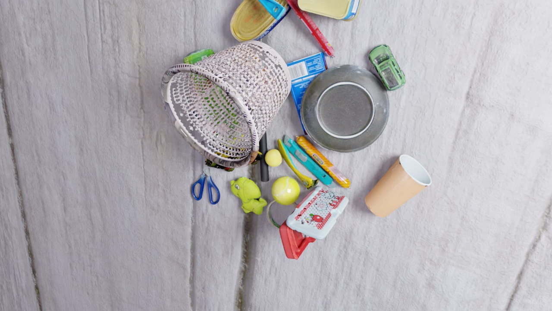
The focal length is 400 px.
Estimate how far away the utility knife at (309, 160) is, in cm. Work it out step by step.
Opposite edges: (282, 137), (333, 187)
True span across the view ≈ 16.0 cm
Span in pixels = √((333 − 282)² + (187 − 137)²) = 71 px
Depth = focal length × true span / span in pixels = 400 × 16.0 / 71 = 90.1 cm
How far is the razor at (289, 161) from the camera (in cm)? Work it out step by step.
Opposite edges: (277, 142), (316, 184)
True span across the view ≈ 12.9 cm
Span in pixels = √((316 − 277)² + (184 − 142)²) = 57 px
Depth = focal length × true span / span in pixels = 400 × 12.9 / 57 = 90.5 cm
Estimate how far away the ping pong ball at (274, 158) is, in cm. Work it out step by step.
Opposite edges: (273, 148), (273, 167)
True span across the view ≈ 4.1 cm
Span in pixels = 167 − 148 = 19 px
Depth = focal length × true span / span in pixels = 400 × 4.1 / 19 = 86.3 cm
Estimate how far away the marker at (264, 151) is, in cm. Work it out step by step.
Opposite edges: (263, 135), (265, 182)
True span across the view ≈ 10.9 cm
Span in pixels = √((265 − 263)² + (182 − 135)²) = 47 px
Depth = focal length × true span / span in pixels = 400 × 10.9 / 47 = 92.8 cm
